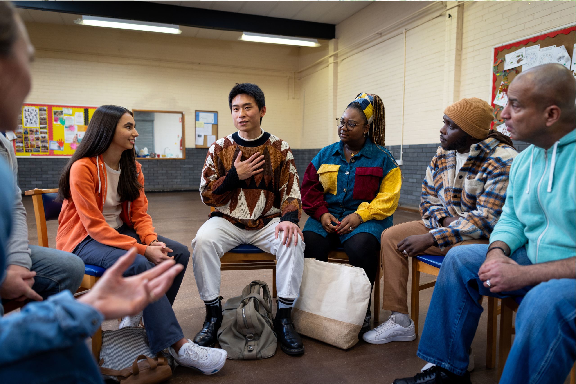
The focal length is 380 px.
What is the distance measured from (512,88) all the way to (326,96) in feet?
26.8

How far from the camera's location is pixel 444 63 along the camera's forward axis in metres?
5.91

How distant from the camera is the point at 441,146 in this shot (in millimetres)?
2061

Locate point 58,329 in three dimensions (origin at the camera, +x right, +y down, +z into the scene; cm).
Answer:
(-40, 24, 67)

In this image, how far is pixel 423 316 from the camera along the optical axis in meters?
2.40

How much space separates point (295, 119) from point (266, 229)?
9.04m

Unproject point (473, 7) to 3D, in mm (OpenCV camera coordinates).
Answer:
(2636, -2622, 5383)

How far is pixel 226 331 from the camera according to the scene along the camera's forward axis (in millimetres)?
1964

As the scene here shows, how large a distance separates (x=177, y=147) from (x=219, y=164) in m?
8.11

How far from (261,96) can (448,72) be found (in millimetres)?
4527

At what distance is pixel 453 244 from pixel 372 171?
0.69m

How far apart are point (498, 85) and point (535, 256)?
440 centimetres

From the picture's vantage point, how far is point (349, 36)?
8367mm

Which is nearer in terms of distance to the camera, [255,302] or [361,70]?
[255,302]

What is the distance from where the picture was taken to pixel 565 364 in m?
1.11

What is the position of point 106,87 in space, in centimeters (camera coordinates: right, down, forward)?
(-442, -256, 924)

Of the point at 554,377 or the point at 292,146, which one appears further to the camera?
the point at 292,146

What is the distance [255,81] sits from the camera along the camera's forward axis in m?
10.4

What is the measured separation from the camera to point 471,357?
5.70 feet

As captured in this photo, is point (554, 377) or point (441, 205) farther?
point (441, 205)

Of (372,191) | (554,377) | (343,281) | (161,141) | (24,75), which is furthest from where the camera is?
(161,141)

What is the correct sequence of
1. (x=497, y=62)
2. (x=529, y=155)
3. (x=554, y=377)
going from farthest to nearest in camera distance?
1. (x=497, y=62)
2. (x=529, y=155)
3. (x=554, y=377)

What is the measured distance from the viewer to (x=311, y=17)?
333 inches
